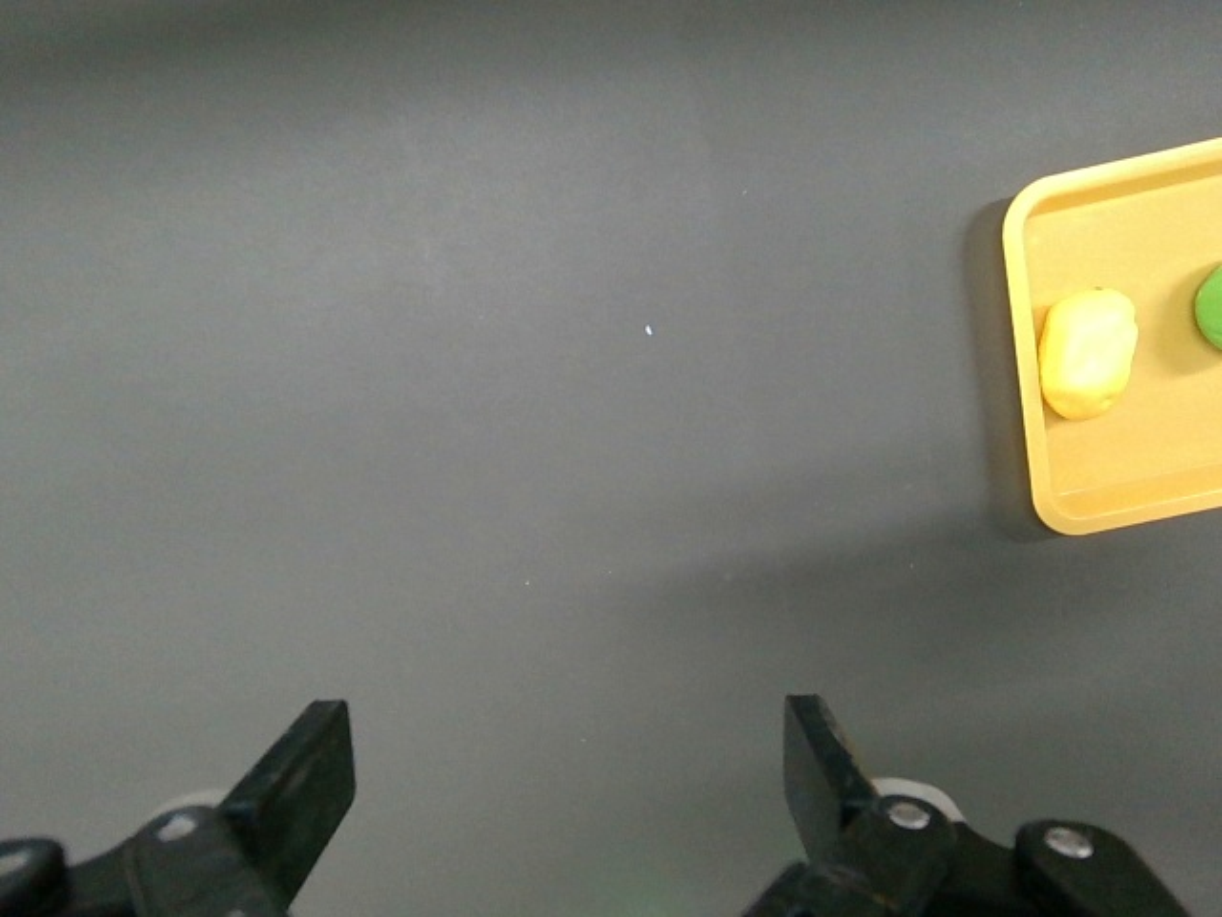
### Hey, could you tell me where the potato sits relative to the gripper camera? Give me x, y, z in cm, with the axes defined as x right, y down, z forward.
32.1, -7.8, 50.1

